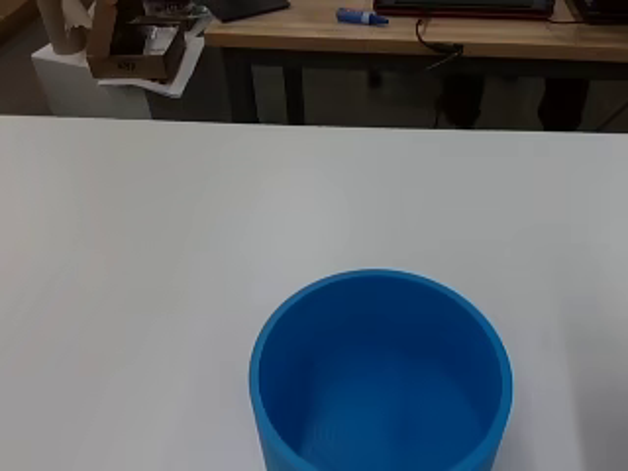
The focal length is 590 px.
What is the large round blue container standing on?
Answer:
On the white table
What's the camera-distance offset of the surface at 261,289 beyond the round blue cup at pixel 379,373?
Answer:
10.3 cm.
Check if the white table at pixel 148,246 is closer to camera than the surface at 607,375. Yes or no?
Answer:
No
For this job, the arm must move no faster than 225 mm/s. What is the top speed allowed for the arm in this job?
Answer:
The arm may move at up to 225 mm/s.
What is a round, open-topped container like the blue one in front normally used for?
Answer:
It is normally used for holding things.
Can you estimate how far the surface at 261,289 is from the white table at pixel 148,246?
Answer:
That's roughly 13.9 cm.
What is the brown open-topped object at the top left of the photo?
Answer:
It is an open cardboard box.
